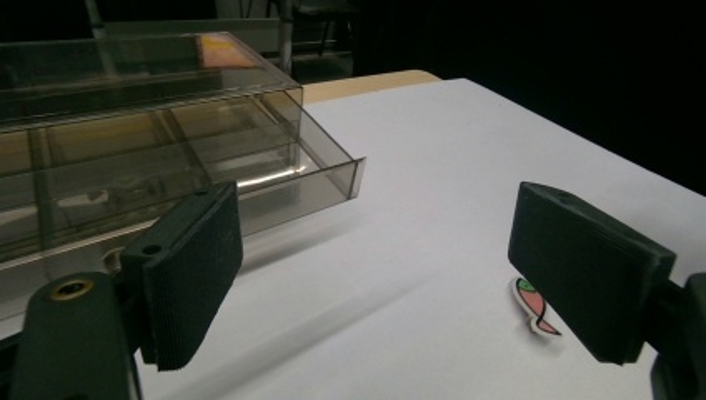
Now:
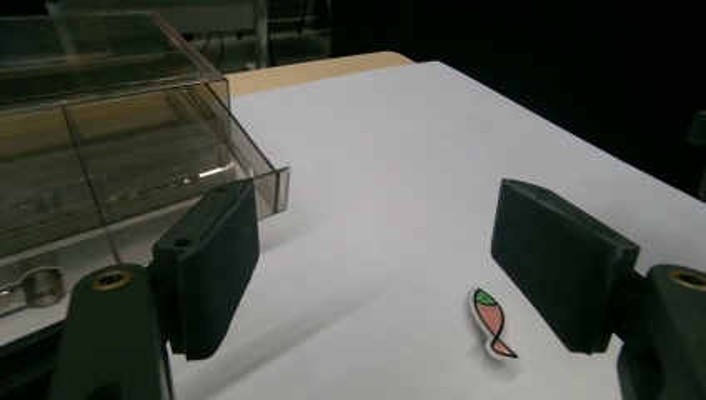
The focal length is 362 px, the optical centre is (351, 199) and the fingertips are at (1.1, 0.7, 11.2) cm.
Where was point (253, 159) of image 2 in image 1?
[328, 152]
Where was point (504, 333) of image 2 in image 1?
[547, 314]
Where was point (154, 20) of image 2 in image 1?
[230, 40]
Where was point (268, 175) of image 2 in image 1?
[346, 165]
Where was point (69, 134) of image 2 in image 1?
[170, 131]
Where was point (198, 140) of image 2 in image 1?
[275, 139]
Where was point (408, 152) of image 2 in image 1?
[445, 159]
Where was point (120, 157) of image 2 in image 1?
[213, 151]
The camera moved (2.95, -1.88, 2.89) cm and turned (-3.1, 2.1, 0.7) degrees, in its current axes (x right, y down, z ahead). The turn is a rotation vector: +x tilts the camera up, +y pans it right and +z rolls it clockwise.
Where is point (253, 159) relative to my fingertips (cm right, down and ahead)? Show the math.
Match in image 1: (328, 152)
Lens distortion: small
Corrected for the turn = (328, 152) rotated by (3.1, -2.1, -0.7) degrees = (314, 132)
Parallax in x = 314 - 253 = 61 px
Pixels from centre = 314 - 351 = -37 px
Depth = (focal length × move right - pixels from centre × move ahead) / parallax = (362 × 2.95 - (-37) × 2.89) / 61 = (1067.9 - (-106.93)) / 61 = 1174.83 / 61 = 19.3 cm
Right of the camera = (x - centre x) × depth / focal length = (253 - 351) × 19.3 / 362 = -5.2 cm
Down from the camera = (y - centre y) × depth / focal length = (159 - 199) × 19.3 / 362 = -2.1 cm
From the fingertips = (right, down, depth) - fingertips = (-5.2, -2.1, 19.3) - (1.1, 0.7, 11.2) = (-6.3, -2.8, 8.1) cm
Between the fingers? no
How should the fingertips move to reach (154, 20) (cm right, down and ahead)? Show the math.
Match in image 1: (230, 40)
Lens distortion: small
Corrected for the turn = (230, 40) rotated by (3.1, -2.1, -0.7) degrees = (210, 15)
Parallax in x = 210 - 154 = 56 px
Pixels from centre = 210 - 351 = -141 px
Depth = (focal length × move right - pixels from centre × move ahead) / parallax = (362 × 2.95 - (-141) × 2.89) / 56 = (1067.9 - (-407.49)) / 56 = 1475.39 / 56 = 26.3 cm
Right of the camera ≈ -14.5 cm
Down from the camera ≈ -13.2 cm
From the fingertips = (right, down, depth) - fingertips = (-14.5, -13.2, 26.3) - (1.1, 0.7, 11.2) = (-15.6, -13.9, 15.1) cm
Between the fingers? no
